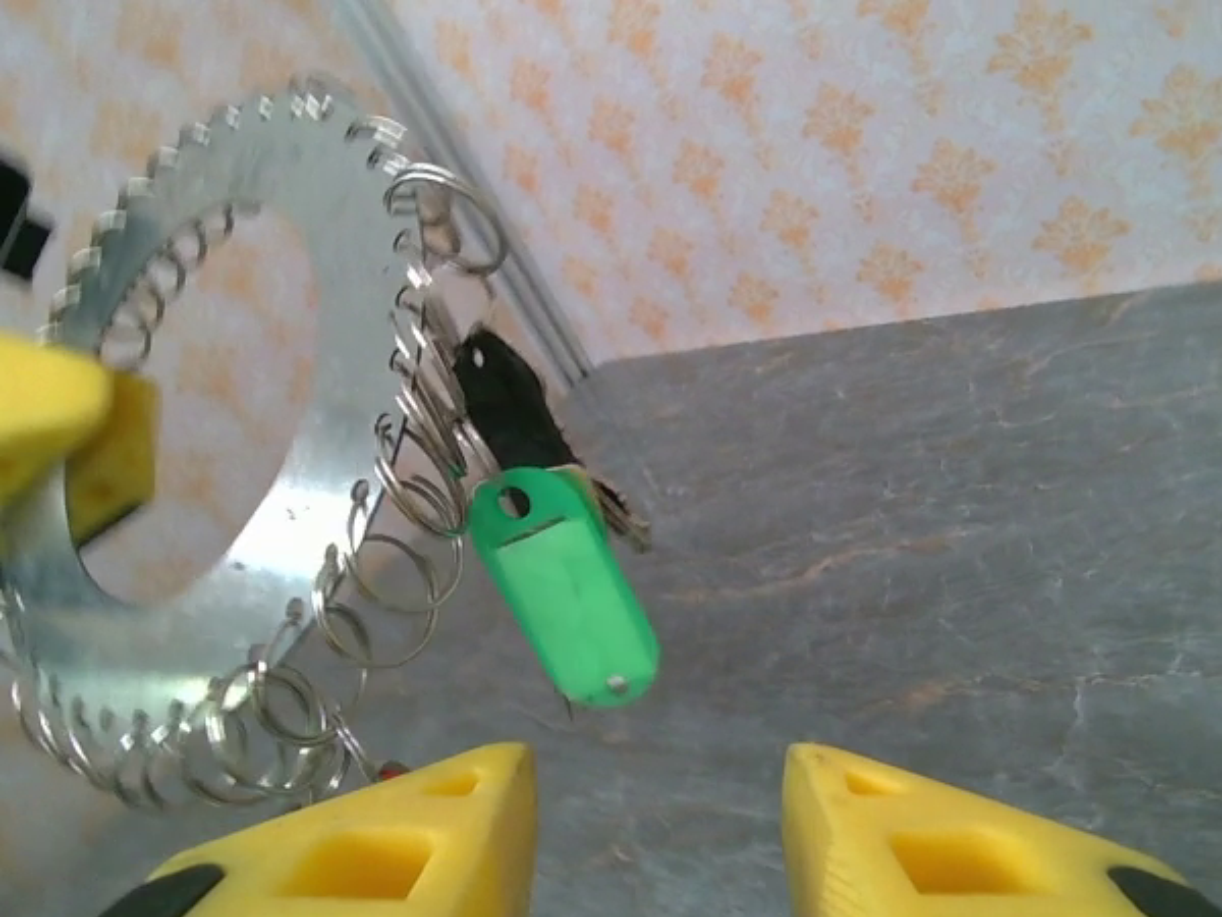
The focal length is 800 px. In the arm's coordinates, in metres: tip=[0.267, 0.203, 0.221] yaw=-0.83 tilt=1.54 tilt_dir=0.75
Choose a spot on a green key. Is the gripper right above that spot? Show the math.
Green key: at (573, 594)
Where the gripper would land: below the image
Error right in the image ≈ -0.018 m
Error up in the image ≈ 0.049 m
Image right, in the arm's axes = (cos(yaw), sin(yaw)) = (cos(-0.83), sin(-0.83)) = (0.675, -0.738)
Image up, in the arm's axes = (-sin(yaw), cos(yaw)) = (0.738, 0.675)
Move = error right * image right + error up * image up = -0.018 * (0.675, -0.738) + 0.049 * (0.738, 0.675) = (0.024, 0.046) m
Target = tip + move = (0.267, 0.203) + (0.024, 0.046) = (0.291, 0.249) m
Distance to move = sqrt(0.024^2 + 0.046^2) = 0.052 m
Lined up (within 0.02 m)? 0.052 >= 0.02, so no
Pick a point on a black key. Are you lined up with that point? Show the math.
Black key: at (504, 404)
Where the gripper would land: below the image
Error right in the image ≈ -0.014 m
Error up in the image ≈ 0.062 m
Image right, in the arm's axes = (cos(yaw), sin(yaw)) = (cos(-0.83), sin(-0.83)) = (0.675, -0.738)
Image up, in the arm's axes = (-sin(yaw), cos(yaw)) = (0.738, 0.675)
Move = error right * image right + error up * image up = -0.014 * (0.675, -0.738) + 0.062 * (0.738, 0.675) = (0.036, 0.052) m
Target = tip + move = (0.267, 0.203) + (0.036, 0.052) = (0.303, 0.255) m
Distance to move = sqrt(0.036^2 + 0.052^2) = 0.063 m
Lined up (within 0.02 m)? 0.063 >= 0.02, so no
